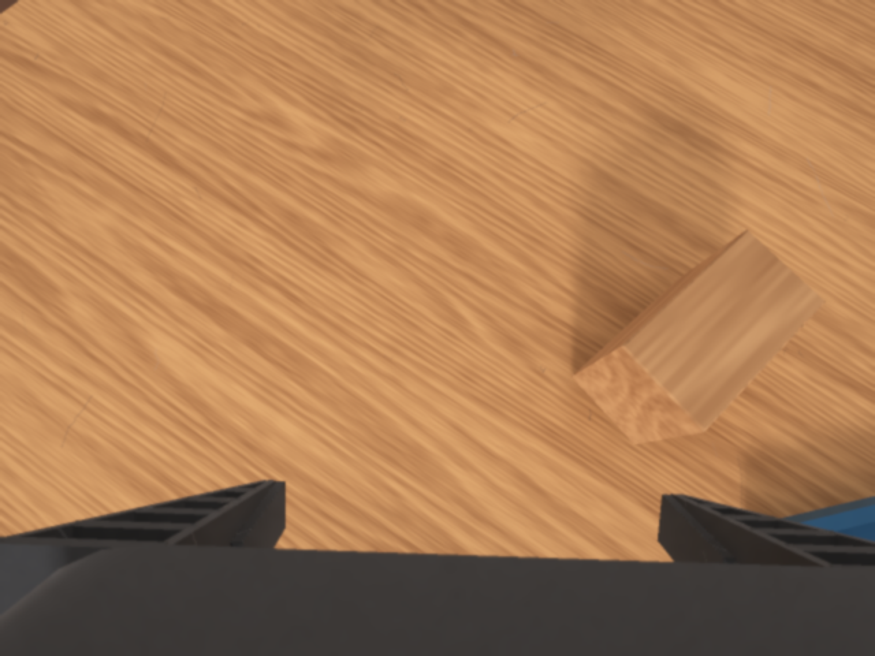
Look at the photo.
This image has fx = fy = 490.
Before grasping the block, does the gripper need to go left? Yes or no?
No.
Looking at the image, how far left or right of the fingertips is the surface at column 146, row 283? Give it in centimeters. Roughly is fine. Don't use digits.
Left by thirteen centimetres.
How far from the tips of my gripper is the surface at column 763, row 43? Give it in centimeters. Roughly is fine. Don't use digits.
Thirty-three centimetres.
